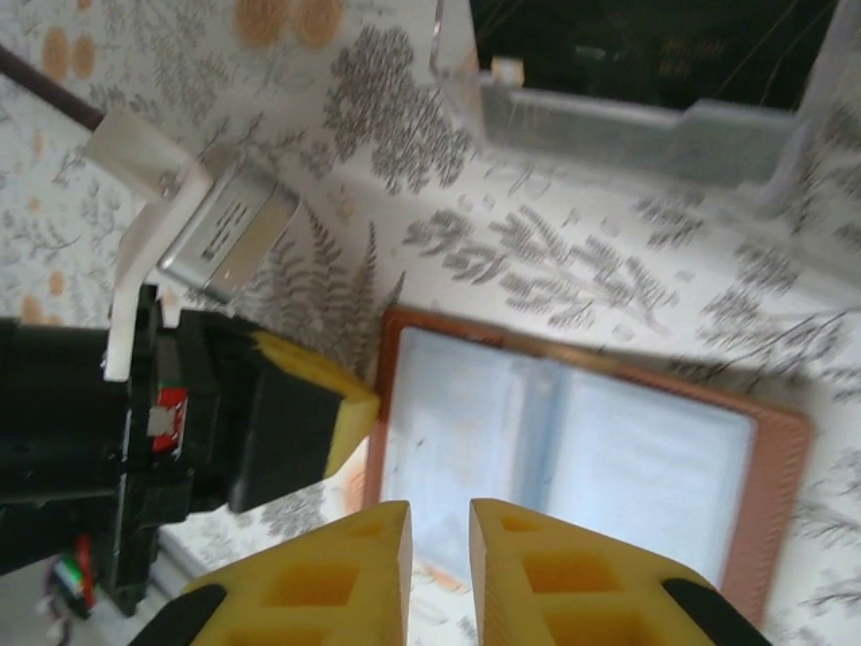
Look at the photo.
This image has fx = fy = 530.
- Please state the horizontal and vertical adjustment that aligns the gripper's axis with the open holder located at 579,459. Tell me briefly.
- The gripper should go 0.051 meters right and 0.052 meters down.
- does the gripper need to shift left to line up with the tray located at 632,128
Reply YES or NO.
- NO.
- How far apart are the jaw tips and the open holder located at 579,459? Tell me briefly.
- approx 0.109 meters
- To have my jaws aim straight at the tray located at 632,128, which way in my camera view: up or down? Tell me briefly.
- The gripper should go up.
